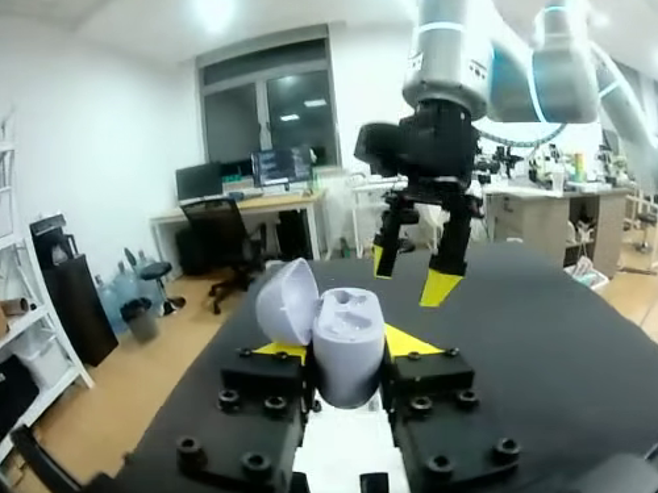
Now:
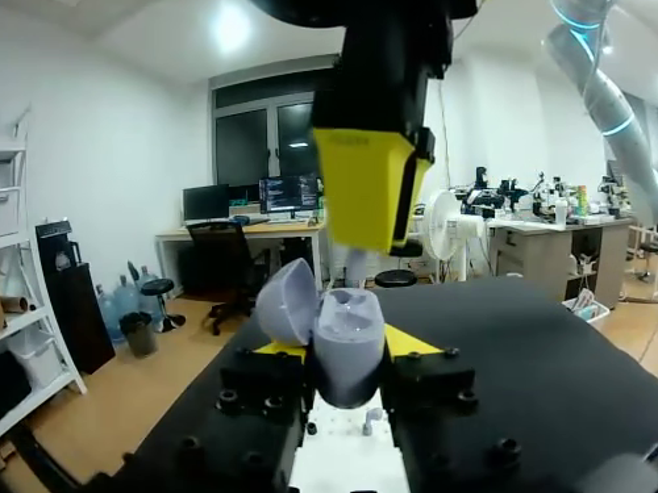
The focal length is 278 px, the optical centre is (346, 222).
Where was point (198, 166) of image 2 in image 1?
[188, 144]
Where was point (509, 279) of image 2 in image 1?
[509, 245]
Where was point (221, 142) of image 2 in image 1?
[211, 119]
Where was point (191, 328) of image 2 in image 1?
[192, 309]
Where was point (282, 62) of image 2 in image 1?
[269, 35]
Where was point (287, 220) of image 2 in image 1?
[281, 192]
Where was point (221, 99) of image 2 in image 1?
[209, 76]
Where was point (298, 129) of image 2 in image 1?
[288, 101]
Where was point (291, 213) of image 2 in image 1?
[285, 185]
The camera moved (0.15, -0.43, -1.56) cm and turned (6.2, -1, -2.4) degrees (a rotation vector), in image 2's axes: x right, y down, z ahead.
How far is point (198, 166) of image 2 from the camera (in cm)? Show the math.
In image 1: (188, 144)
Lens distortion: too large to triangulate
Estimated depth ~ 290.5 cm
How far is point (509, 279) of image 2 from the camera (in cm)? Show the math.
In image 1: (509, 245)
Lens distortion: too large to triangulate
Estimated depth ~ 64.9 cm
